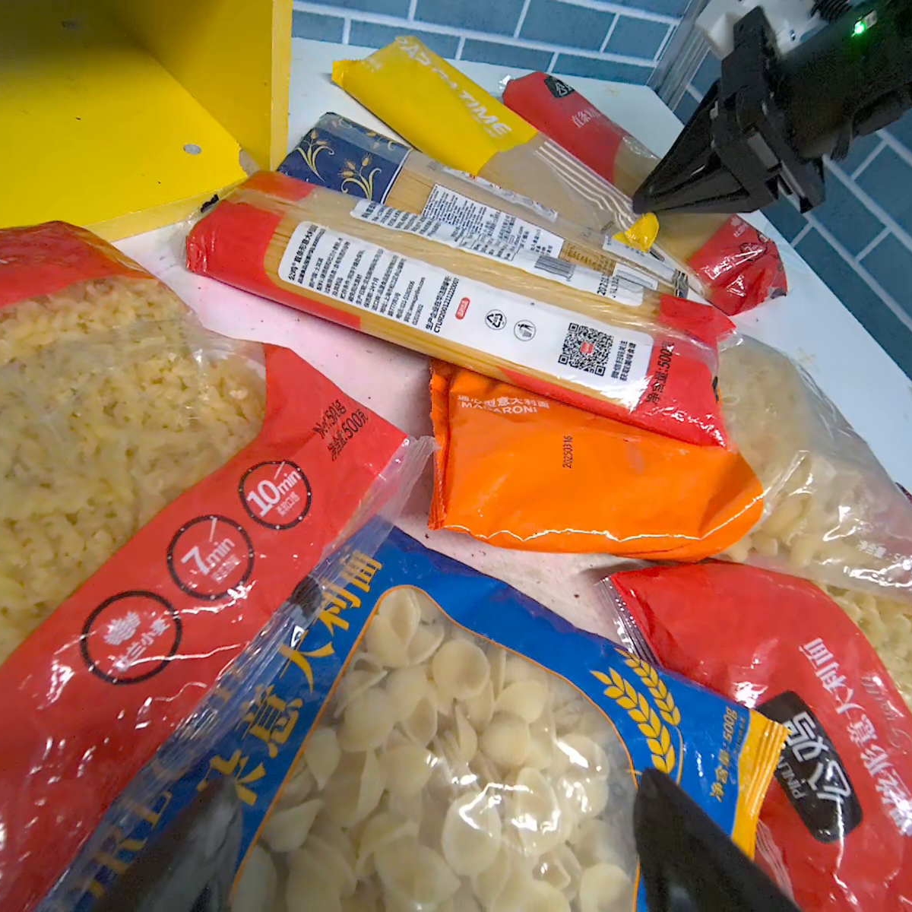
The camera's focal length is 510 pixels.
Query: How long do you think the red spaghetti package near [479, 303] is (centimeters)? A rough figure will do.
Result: 27 cm
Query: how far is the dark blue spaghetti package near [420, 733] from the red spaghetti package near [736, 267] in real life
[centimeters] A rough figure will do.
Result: 42 cm
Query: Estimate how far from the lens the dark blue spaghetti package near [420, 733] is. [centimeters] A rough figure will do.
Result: 17 cm
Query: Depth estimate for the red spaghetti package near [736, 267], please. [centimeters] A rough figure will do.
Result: 41 cm
